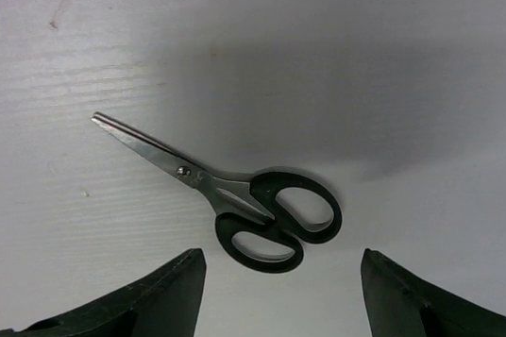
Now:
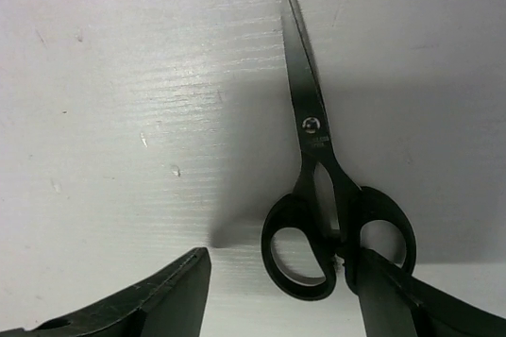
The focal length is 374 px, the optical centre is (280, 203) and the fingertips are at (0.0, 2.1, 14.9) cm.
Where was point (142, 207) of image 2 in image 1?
[53, 225]
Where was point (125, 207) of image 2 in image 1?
[36, 226]
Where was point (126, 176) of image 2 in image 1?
[37, 199]
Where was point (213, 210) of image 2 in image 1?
[122, 221]
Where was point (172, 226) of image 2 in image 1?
[83, 238]
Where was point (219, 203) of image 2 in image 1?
[127, 215]
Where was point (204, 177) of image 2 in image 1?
[110, 196]
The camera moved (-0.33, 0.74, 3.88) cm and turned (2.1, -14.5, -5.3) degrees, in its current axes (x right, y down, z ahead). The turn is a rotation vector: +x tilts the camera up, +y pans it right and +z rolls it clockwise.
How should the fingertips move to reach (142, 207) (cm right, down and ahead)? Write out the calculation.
In image 1: (53, 225)
Lens distortion: small, but the parallax is too slight for a reliable depth
Estimated depth ~ 14.6 cm
Right of the camera = (x - centre x) * depth / focal length = (142 - 280) * 14.6 / 374 = -5.4 cm
Down from the camera = (y - centre y) * depth / focal length = (207 - 203) * 14.6 / 374 = 0.2 cm
From the fingertips = (right, down, depth) - fingertips = (-5.4, 0.2, 14.6) - (0.0, 2.1, 14.9) = (-5.4, -1.9, -0.3) cm
Between the fingers? no
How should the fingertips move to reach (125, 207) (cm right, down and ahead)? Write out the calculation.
In image 1: (36, 226)
Lens distortion: small
Corrected for the turn = (36, 226) rotated by (-2.1, 14.5, 5.3) degrees = (152, 220)
Parallax in x = 152 - 125 = 27 px
Pixels from centre = 152 - 280 = -128 px
Depth = (focal length * move right - pixels from centre * move ahead) / parallax = (374 * (-0.33) - (-128) * 3.88) / 27 = (-123.42 - (-496.64)) / 27 = 373.22 / 27 = 13.8 cm
Right of the camera = (x - centre x) * depth / focal length = (125 - 280) * 13.8 / 374 = -5.7 cm
Down from the camera = (y - centre y) * depth / focal length = (207 - 203) * 13.8 / 374 = 0.1 cm
From the fingertips = (right, down, depth) - fingertips = (-5.7, 0.1, 13.8) - (0.0, 2.1, 14.9) = (-5.7, -2.0, -1.1) cm
Between the fingers? no
